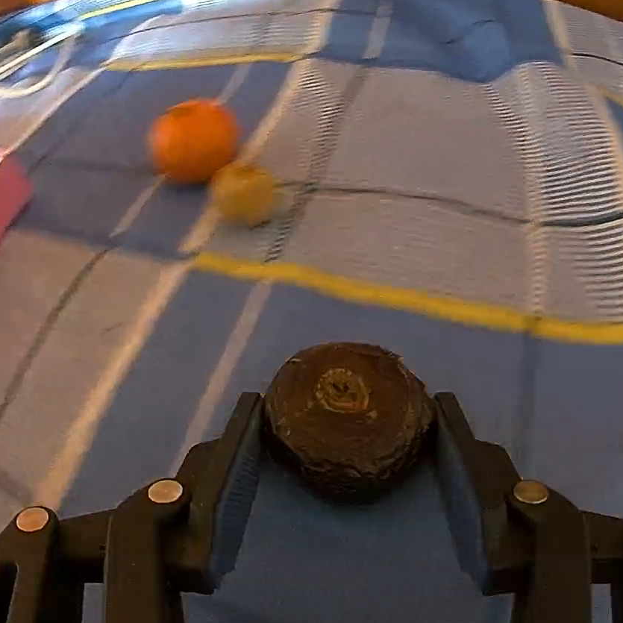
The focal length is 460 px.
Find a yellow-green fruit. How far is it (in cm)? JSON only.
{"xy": [245, 192], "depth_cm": 16.8}
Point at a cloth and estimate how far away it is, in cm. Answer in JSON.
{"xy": [506, 179], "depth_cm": 18.4}
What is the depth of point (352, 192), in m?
0.188
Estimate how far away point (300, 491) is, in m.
0.114
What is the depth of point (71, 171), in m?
0.216
